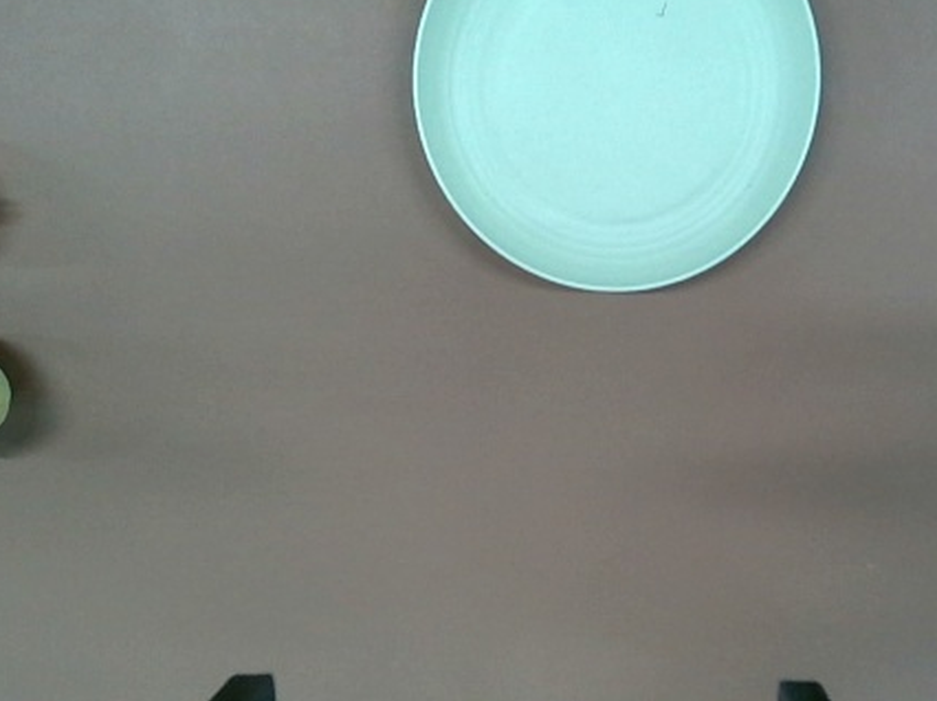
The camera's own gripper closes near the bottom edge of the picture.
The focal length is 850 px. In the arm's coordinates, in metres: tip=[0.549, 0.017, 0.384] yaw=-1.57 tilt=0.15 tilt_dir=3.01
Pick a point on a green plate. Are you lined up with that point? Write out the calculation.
Green plate: pixel (616, 75)
Going straight down, the gripper lands at: (578, 324)
Gap right in the picture: about 0.025 m
Gap up in the picture: about 0.147 m
Picture right, in the arm's axes = (cos(yaw), sin(yaw)) = (cos(-1.57), sin(-1.57)) = (0.001, -1.000)
Picture up, in the arm's axes = (-sin(yaw), cos(yaw)) = (1.000, 0.001)
Move = gap right * picture right + gap up * picture up = 0.025 * (0.001, -1.000) + 0.147 * (1.000, 0.001) = (0.147, -0.025) m
New position = tip + move = (0.549, 0.017) + (0.147, -0.025) = (0.696, -0.008) m
Distance to move = sqrt(0.147^2 + (-0.025)^2) = 0.149 m
Lined up (within 0.02 m)? 0.149 >= 0.02, so no
